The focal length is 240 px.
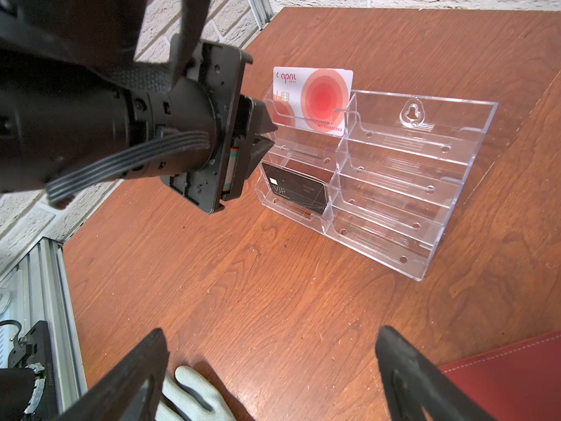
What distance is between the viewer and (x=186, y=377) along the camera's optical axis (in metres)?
0.24

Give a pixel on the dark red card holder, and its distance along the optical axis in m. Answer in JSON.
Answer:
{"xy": [531, 372], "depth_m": 0.169}

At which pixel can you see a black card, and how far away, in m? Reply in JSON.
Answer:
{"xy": [294, 189], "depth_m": 0.283}

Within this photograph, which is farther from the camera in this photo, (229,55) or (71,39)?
(229,55)

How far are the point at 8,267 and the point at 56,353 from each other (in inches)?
13.23

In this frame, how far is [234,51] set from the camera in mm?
133

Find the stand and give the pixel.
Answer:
[403, 174]

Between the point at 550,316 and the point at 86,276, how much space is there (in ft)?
1.92

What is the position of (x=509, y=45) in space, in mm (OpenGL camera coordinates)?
(278, 188, -295)

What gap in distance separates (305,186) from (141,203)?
1.117 ft

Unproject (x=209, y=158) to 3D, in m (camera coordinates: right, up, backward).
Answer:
(-0.047, 0.032, -0.152)

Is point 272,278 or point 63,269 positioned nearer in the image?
point 272,278

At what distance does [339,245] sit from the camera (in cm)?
26.4

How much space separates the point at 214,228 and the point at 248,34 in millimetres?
547

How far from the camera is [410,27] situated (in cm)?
37.3

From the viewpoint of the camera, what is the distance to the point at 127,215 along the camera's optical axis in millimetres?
436

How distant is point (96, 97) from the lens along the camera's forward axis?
0.09 meters

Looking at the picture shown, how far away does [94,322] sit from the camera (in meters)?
0.35

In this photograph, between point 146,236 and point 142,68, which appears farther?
point 146,236

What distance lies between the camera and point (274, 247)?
29.3cm
